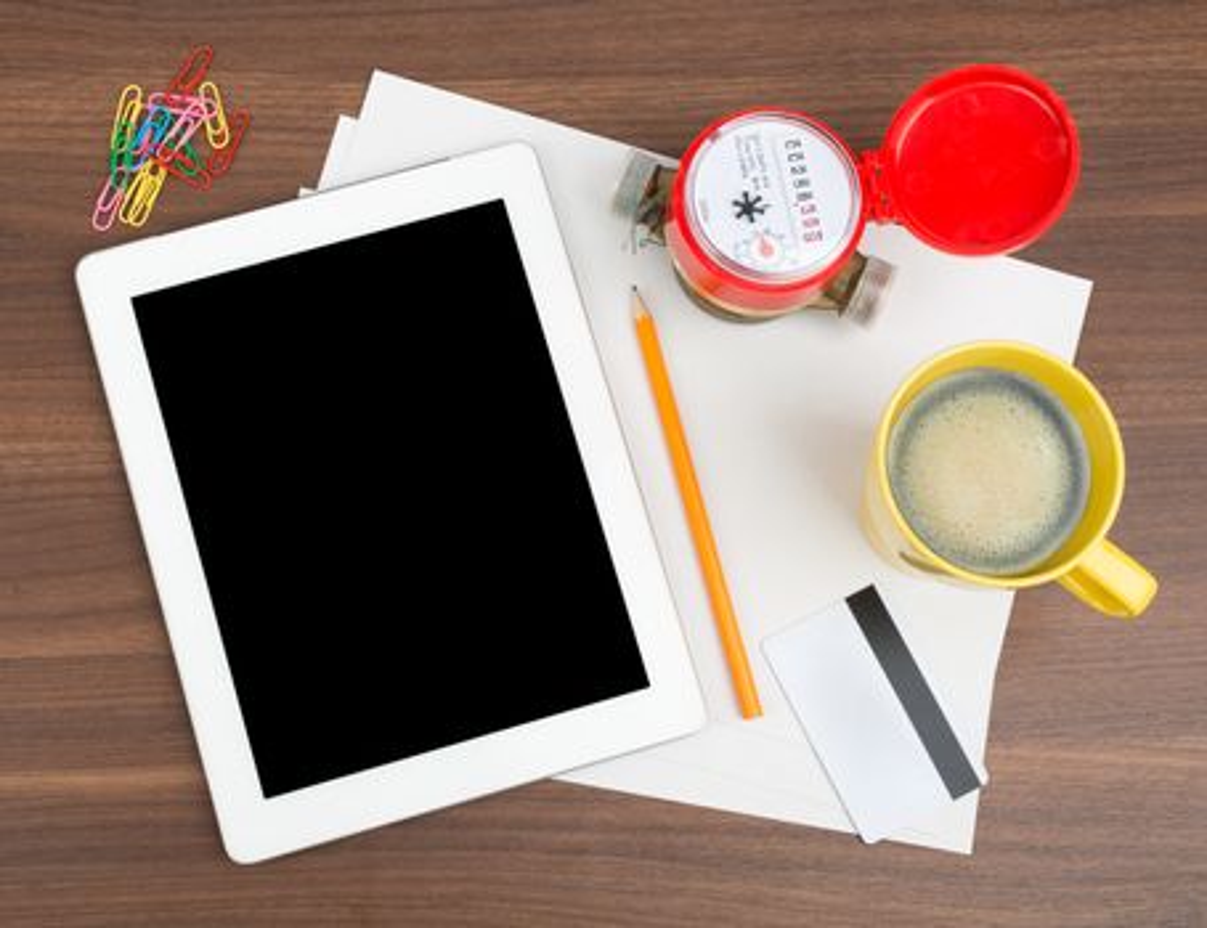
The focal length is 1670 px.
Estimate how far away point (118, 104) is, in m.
0.657
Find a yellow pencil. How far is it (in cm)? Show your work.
Pixel: (696, 510)
Edge pixels: (637, 292), (754, 717)
Size in the image = sqrt((754 - 637)^2 + (717 - 292)^2) = 441 px
Real size: about 17.1 cm
Distance from the camera = focal length * real size / size in the image = 1670 * 17.1 / 441 = 64.8 cm
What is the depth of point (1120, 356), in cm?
65.8
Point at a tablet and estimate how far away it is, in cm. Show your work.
Pixel: (385, 502)
Edge pixels: (301, 205), (470, 794)
Size in the image = sqrt((470 - 301)^2 + (794 - 205)^2) = 613 px
Real size: about 23.3 cm
Distance from the camera = focal length * real size / size in the image = 1670 * 23.3 / 613 = 63.5 cm
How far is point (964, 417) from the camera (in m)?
0.602
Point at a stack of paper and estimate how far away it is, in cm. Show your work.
Pixel: (754, 449)
Edge pixels: (399, 78), (972, 841)
Size in the image = sqrt((972 - 399)^2 + (841 - 78)^2) = 954 px
Real size: about 37.5 cm
Distance from the camera = focal length * real size / size in the image = 1670 * 37.5 / 954 = 65.6 cm
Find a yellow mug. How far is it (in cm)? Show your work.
Pixel: (1102, 505)
Edge pixels: (895, 393), (1155, 587)
Size in the image = sqrt((1155 - 895)^2 + (587 - 393)^2) = 324 px
Real size: about 11.4 cm
Distance from the camera = focal length * real size / size in the image = 1670 * 11.4 / 324 = 58.8 cm
